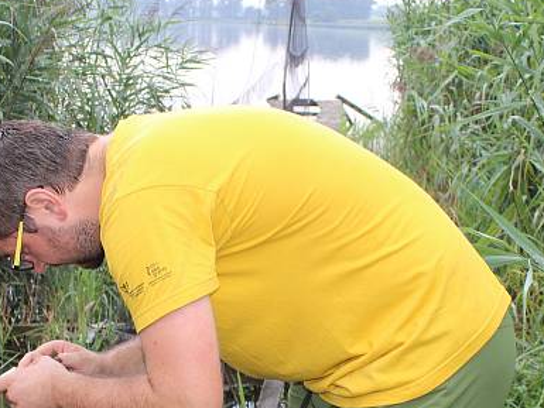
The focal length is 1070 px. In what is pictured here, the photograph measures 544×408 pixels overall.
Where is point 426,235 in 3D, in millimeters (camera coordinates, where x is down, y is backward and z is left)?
(55, -1905, -268)

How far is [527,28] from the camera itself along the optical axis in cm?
332

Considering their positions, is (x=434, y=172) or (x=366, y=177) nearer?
(x=366, y=177)

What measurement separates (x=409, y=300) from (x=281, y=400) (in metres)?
2.71

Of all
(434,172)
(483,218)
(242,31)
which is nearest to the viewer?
(483,218)

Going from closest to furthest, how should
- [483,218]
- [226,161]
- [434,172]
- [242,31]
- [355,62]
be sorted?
1. [226,161]
2. [483,218]
3. [434,172]
4. [242,31]
5. [355,62]

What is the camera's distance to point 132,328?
4.75m

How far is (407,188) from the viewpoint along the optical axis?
1971 millimetres

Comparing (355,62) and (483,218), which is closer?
(483,218)

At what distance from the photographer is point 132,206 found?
165cm

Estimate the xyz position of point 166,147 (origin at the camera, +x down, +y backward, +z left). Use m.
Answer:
(-0.09, -1.72, 0.17)

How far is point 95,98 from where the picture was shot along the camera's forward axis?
462 centimetres

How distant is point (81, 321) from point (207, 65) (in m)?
2.19

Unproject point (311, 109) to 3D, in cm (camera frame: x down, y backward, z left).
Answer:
(-100, -1153, -41)

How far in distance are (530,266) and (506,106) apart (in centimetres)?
96

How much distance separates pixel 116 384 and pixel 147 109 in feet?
11.1

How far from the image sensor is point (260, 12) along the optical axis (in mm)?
10443

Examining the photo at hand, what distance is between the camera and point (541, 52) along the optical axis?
3371 mm

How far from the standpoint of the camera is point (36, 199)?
1.80m

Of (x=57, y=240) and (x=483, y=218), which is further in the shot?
(x=483, y=218)

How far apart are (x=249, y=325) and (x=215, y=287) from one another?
0.23 m

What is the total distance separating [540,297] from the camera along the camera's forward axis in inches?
142

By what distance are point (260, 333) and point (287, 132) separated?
0.35m
